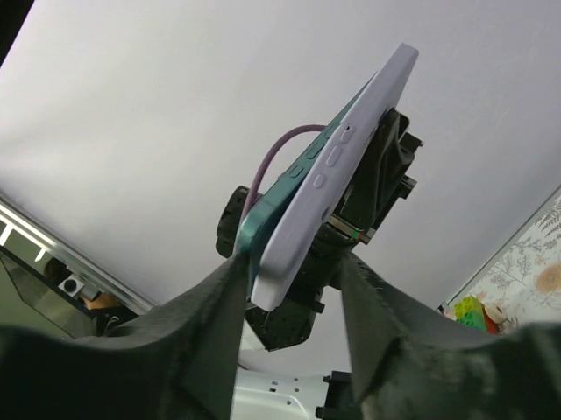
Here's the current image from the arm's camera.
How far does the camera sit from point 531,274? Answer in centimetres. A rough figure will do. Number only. 50
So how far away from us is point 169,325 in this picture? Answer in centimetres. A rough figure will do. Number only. 8
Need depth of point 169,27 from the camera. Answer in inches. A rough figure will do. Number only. 27
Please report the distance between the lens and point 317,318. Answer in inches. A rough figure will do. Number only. 30
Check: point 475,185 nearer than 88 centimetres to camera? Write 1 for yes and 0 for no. 1
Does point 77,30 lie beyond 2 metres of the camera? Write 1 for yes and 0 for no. 0
